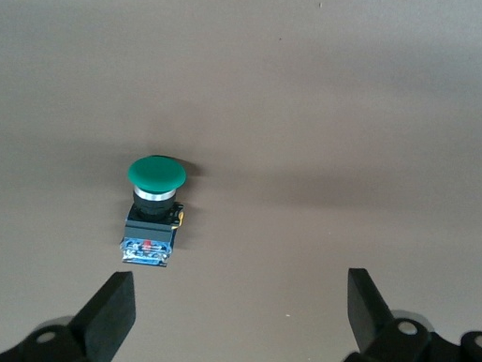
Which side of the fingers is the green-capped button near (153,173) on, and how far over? 6.6 centimetres to the left.
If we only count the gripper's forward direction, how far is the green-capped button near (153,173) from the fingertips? Still 8.6 centimetres.
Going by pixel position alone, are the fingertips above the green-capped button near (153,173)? No.
